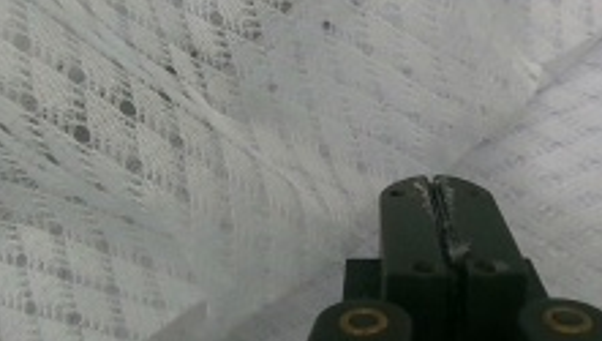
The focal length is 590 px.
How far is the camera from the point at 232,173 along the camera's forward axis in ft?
0.47

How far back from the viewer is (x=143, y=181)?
14.4 centimetres

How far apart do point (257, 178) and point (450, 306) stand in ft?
0.24

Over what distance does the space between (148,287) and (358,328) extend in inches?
3.01

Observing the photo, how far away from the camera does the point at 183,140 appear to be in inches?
5.76

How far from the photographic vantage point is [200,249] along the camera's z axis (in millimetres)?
136

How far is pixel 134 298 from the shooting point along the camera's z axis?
13.3 cm

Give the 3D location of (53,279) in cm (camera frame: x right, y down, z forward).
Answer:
(-5.4, 2.4, 14.0)

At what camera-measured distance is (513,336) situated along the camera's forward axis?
0.07 m

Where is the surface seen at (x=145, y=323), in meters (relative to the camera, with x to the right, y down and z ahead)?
(-0.032, 0.032, 0.130)

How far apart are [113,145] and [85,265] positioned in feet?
0.09

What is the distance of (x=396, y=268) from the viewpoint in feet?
0.25

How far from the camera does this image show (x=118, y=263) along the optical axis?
0.14 meters

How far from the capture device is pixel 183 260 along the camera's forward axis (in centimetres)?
13.6

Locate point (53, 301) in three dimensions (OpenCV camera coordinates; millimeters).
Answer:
(-53, 29, 138)
